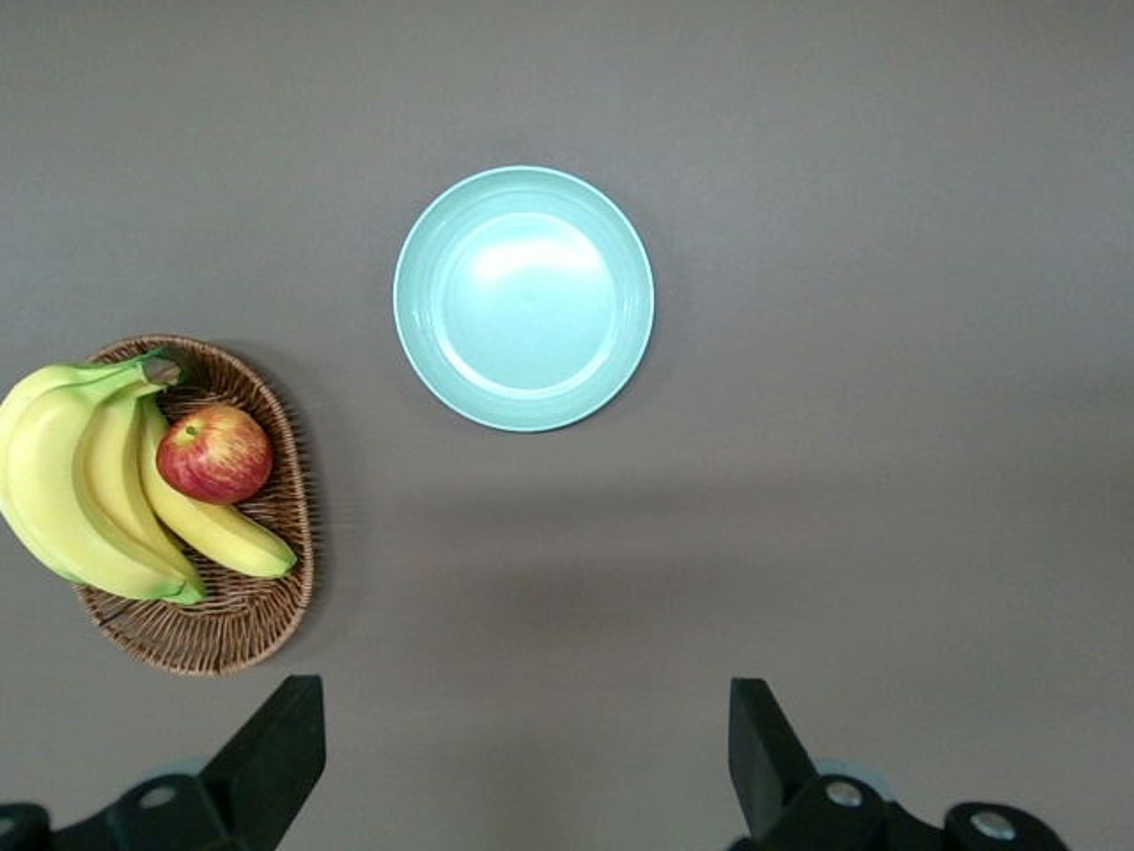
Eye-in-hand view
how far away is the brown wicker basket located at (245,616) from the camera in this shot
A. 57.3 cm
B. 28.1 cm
A.
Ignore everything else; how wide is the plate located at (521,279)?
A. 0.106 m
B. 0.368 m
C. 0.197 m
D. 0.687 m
C.
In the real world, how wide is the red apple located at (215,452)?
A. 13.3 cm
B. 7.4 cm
B.
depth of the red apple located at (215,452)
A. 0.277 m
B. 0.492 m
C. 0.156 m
B.
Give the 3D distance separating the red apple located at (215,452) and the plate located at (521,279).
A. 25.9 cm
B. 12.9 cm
A.
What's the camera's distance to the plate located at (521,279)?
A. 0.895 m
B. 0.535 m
B.
